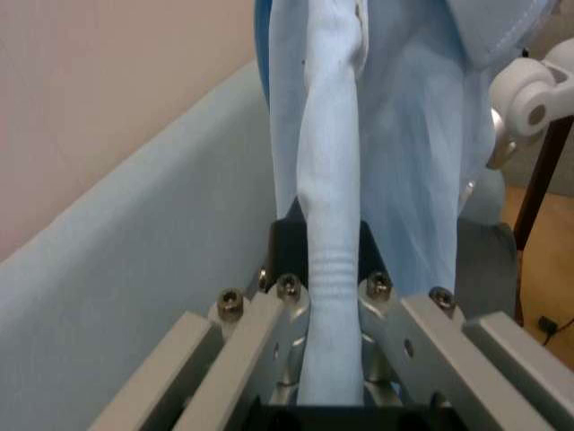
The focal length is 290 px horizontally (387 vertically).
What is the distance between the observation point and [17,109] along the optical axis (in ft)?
1.546

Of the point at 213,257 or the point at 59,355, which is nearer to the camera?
the point at 59,355

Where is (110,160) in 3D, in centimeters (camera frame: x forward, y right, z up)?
(61.2, -36.5, 9.0)

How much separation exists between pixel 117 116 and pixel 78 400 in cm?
41.1

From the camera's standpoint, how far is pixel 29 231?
1.684 feet

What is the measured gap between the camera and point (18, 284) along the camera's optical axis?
1.432ft

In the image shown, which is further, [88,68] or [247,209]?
[247,209]

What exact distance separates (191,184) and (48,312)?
0.307 meters

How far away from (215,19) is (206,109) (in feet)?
0.658

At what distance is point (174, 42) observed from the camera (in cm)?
68.6

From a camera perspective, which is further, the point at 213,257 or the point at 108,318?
the point at 213,257

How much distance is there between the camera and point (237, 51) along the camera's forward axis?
86.2 cm

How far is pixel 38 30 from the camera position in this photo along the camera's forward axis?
472 mm

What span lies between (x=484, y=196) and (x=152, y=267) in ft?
2.635

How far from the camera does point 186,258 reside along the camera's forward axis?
66.3 cm

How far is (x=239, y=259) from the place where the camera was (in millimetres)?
814

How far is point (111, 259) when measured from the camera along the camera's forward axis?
0.526 m

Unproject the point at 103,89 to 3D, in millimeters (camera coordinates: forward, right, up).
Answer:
(576, -358, 190)

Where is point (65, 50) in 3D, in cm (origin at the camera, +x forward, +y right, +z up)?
(51.0, -38.3, 22.0)

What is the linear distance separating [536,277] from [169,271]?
1.399 meters

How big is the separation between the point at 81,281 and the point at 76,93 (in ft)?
0.858
